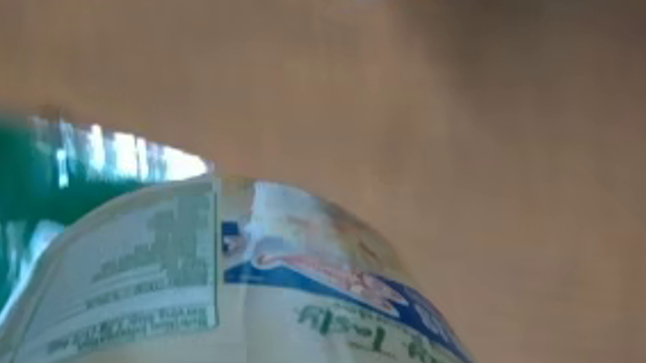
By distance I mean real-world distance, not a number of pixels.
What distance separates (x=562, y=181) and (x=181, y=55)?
6.31 inches

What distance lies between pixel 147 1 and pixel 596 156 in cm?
19.2

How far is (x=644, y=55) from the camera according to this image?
0.980 ft

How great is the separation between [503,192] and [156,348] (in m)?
0.241

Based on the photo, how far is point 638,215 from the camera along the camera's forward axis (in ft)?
0.963

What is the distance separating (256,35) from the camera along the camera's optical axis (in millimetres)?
312

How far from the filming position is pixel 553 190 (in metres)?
0.297

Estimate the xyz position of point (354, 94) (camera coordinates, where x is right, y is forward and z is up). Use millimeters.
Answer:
(11, 306, 35)

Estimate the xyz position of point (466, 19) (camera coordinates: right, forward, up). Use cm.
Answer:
(5.5, 30.6, 6.3)

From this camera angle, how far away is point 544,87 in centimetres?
30.1

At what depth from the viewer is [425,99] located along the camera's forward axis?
11.97 inches

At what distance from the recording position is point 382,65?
307 mm

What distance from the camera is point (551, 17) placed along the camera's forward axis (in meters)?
0.303

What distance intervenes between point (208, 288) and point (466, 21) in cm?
24.5

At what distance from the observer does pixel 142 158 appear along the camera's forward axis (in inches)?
12.21

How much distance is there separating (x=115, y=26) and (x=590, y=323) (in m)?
0.226

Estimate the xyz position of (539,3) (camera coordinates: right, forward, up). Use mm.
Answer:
(81, 304, 68)
